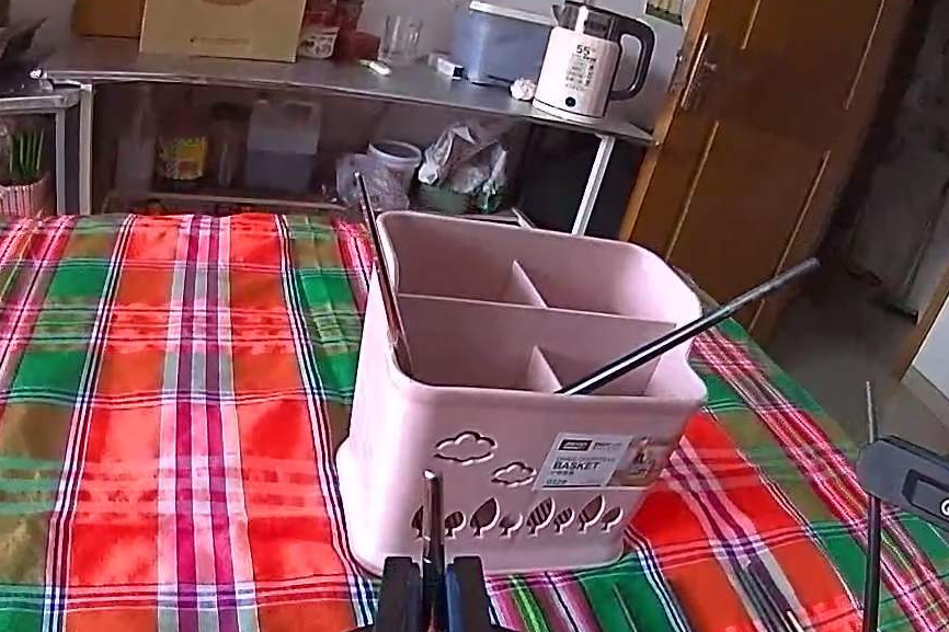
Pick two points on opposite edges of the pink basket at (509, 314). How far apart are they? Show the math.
True size ~ 16.9 cm
Opposite edges: (498, 571), (550, 233)
Size in the image = sqrt((550 - 498)**2 + (571 - 233)**2) = 342 px
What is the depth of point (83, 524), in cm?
27.9
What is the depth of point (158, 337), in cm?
41.1
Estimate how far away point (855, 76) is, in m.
1.398
